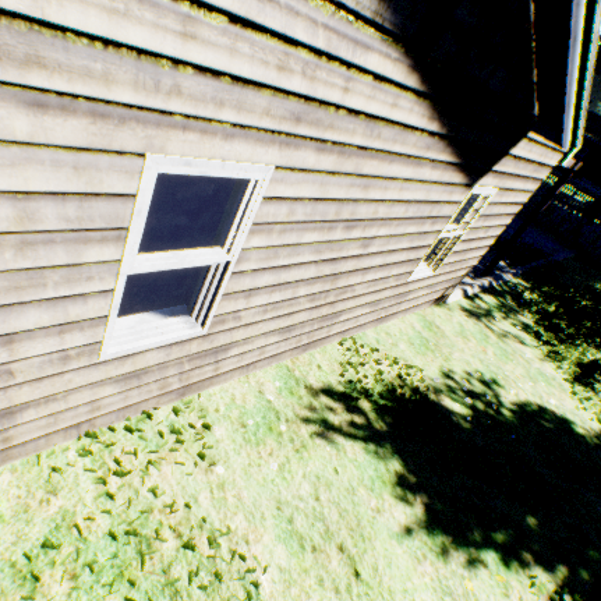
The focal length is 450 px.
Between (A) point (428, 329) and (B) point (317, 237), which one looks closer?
(B) point (317, 237)

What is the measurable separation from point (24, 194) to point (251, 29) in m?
1.42

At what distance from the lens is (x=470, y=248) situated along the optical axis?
8412mm

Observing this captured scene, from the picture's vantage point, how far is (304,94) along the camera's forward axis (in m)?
3.01

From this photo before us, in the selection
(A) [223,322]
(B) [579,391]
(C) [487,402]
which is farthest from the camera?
(B) [579,391]

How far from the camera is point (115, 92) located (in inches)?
83.5

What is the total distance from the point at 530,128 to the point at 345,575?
5.77 m

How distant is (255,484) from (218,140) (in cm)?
302

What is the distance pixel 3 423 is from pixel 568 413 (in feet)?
28.7

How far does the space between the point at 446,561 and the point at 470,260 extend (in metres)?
5.96

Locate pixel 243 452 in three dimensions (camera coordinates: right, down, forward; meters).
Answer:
(-0.58, 1.54, 4.32)

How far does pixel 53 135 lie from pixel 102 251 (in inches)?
29.4

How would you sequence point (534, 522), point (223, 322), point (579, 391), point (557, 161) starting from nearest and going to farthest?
point (223, 322)
point (534, 522)
point (557, 161)
point (579, 391)

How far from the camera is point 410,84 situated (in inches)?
149

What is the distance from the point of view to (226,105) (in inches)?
103

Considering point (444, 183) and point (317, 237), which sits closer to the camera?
point (317, 237)

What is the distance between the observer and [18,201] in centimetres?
209

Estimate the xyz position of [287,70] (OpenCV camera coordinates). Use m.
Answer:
(-0.09, -1.34, 2.79)

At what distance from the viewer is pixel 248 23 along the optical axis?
7.91ft

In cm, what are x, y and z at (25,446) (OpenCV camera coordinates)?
(-215, 115, 323)

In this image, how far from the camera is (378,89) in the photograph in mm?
3529

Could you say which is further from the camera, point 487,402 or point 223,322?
point 487,402

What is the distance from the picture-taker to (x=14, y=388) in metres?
2.78
